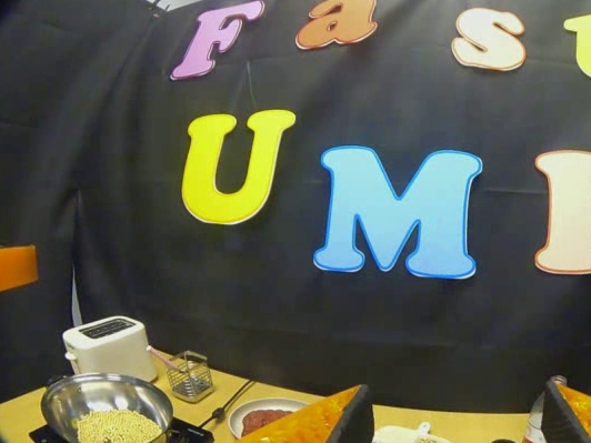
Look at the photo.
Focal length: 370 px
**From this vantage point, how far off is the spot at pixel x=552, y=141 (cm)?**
About 57.5cm.

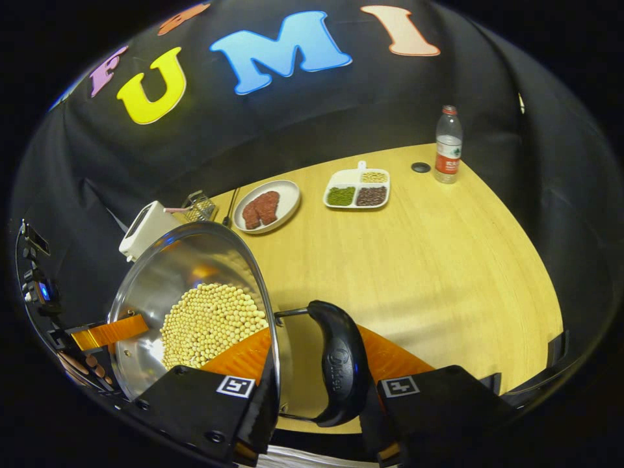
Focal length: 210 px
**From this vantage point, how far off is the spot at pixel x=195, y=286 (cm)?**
About 22.1cm.

